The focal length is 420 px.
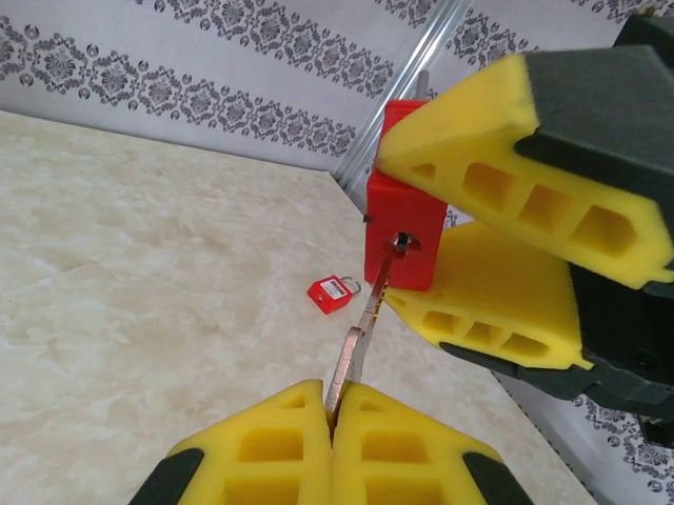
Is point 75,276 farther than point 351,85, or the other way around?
point 351,85

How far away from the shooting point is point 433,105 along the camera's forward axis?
0.10 meters

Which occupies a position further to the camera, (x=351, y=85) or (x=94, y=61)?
(x=351, y=85)

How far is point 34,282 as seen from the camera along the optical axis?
34.2 cm

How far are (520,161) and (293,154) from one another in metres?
0.72

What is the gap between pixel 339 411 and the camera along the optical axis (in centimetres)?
7.8

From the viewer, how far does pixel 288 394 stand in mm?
85

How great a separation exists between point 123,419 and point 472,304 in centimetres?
28.3

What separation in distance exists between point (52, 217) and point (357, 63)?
52.5 centimetres

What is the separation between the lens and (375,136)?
81.2 cm

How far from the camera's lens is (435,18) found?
701mm

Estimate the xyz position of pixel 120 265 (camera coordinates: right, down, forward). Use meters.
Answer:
(-0.204, 0.009, 0.401)

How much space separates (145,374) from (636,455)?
58.7 cm

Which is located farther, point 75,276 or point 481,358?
point 75,276

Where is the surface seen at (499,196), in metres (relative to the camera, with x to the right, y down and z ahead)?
(0.037, -0.013, 0.090)

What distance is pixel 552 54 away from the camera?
0.10 meters

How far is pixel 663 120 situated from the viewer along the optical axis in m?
0.08

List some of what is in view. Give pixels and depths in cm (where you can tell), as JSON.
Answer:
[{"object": "marble tabletop", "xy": [159, 296], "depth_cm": 39.8}, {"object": "keyhole", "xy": [400, 245], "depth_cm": 11.3}, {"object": "key", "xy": [363, 327]}, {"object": "padlock", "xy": [405, 221], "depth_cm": 10.7}]
